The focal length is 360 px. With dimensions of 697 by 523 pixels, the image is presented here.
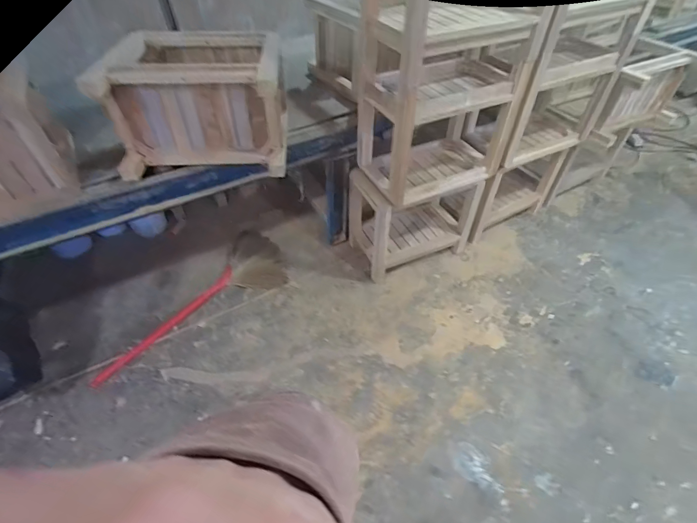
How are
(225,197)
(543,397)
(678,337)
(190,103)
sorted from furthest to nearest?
(225,197) → (678,337) → (543,397) → (190,103)

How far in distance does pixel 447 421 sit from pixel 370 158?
105.0cm

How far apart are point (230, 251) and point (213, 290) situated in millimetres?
221

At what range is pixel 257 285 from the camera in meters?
1.695

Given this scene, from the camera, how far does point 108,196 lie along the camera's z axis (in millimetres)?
1159

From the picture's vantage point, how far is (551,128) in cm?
178.8

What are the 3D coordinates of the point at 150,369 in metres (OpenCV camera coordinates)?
(-0.813, 0.442, 1.481)

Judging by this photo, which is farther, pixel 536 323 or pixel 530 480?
pixel 536 323

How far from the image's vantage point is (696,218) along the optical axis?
200.0 cm

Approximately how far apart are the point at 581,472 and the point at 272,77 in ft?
5.238

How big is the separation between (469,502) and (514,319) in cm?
76.5

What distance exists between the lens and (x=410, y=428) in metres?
1.272

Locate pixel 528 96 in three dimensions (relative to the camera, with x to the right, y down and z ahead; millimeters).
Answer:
(667, -611, 1334)

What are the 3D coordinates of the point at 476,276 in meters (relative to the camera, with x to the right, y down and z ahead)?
(0.618, 0.074, 1.741)

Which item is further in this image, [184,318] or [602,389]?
[184,318]

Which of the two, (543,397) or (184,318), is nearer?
(543,397)

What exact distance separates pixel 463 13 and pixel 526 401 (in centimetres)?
132.9

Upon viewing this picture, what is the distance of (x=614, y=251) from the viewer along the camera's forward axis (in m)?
1.857

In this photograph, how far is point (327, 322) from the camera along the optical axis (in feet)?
5.238

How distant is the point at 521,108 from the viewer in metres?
1.352

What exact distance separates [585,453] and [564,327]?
1.665 ft

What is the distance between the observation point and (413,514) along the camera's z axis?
43.89 inches

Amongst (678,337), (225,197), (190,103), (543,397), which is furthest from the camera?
(225,197)
